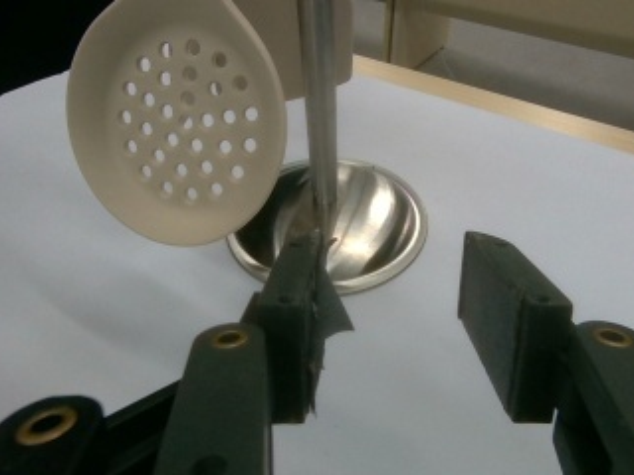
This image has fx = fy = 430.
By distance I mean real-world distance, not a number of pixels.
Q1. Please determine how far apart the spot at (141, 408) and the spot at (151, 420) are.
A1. 0.2 cm

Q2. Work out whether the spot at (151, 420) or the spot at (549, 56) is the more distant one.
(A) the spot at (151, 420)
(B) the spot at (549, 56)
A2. B

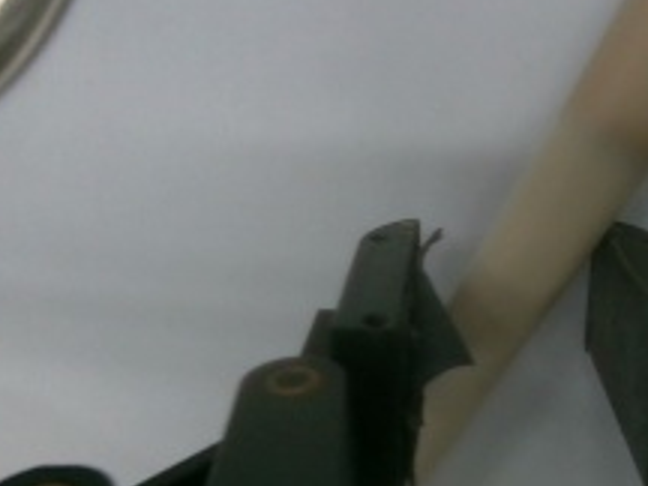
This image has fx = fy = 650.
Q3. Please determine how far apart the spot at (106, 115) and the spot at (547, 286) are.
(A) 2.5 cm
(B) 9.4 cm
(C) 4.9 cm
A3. B

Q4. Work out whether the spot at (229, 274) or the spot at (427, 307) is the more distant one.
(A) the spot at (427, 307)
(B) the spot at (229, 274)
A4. B

